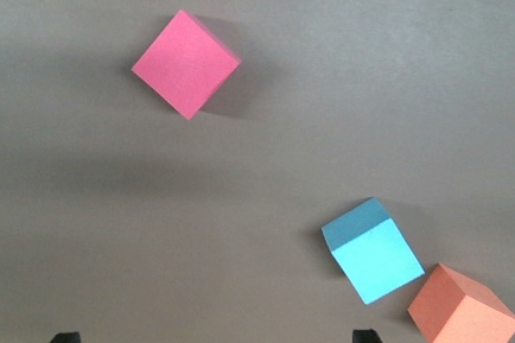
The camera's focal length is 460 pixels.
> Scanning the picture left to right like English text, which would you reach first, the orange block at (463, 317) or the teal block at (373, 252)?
the teal block
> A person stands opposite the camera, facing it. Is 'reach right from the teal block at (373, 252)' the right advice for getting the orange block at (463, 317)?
no
